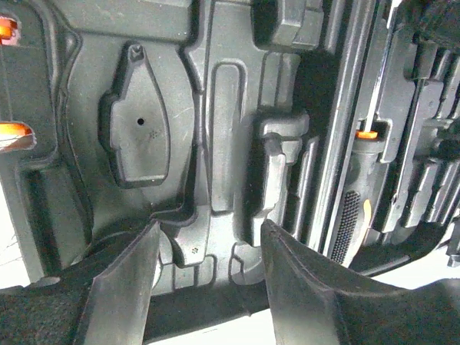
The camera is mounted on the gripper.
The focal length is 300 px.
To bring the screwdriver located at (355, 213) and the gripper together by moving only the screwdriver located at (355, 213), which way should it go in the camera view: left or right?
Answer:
left
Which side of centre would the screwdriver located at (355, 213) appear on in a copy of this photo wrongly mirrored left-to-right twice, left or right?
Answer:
right
